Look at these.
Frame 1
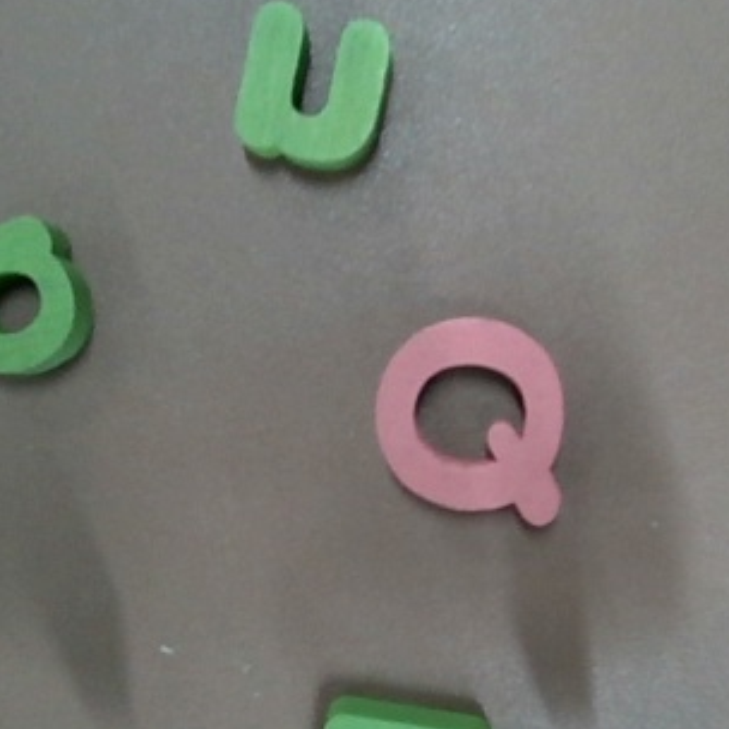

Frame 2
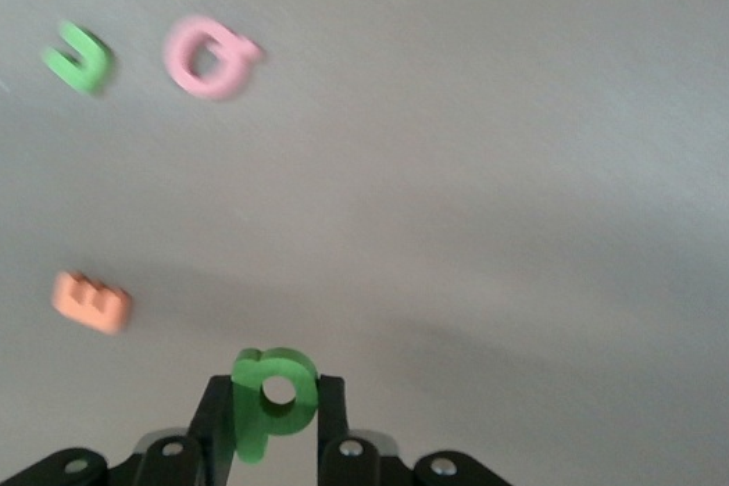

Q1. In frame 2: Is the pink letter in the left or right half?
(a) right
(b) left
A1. b

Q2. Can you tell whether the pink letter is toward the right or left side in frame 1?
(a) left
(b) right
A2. b

